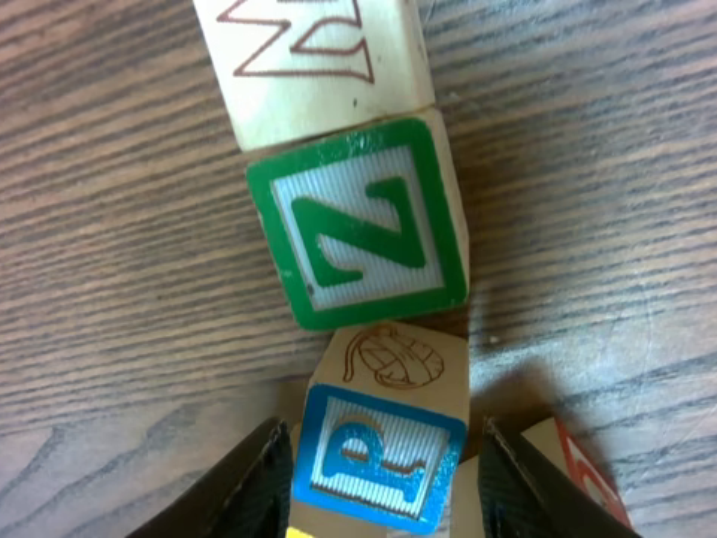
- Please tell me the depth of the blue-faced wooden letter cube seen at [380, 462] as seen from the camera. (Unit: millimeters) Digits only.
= 91
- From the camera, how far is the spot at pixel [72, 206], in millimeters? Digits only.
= 121
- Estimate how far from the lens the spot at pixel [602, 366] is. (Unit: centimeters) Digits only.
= 10.8
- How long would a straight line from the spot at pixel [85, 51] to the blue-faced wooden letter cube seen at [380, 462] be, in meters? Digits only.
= 0.106
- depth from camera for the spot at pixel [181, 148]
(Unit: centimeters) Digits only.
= 11.0
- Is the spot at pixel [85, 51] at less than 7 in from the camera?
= Yep
